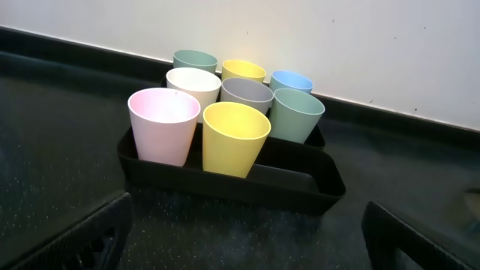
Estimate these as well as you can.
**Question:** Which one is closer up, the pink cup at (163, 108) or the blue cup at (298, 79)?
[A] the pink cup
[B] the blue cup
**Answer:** [A] the pink cup

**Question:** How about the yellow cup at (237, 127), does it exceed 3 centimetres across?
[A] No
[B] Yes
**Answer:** [B] Yes

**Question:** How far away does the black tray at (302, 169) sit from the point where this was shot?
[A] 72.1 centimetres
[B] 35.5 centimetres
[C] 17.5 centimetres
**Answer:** [B] 35.5 centimetres

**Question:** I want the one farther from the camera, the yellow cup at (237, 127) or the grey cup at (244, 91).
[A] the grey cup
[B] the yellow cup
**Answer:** [A] the grey cup

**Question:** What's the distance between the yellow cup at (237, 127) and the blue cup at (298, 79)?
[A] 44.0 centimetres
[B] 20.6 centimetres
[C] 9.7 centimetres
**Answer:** [B] 20.6 centimetres

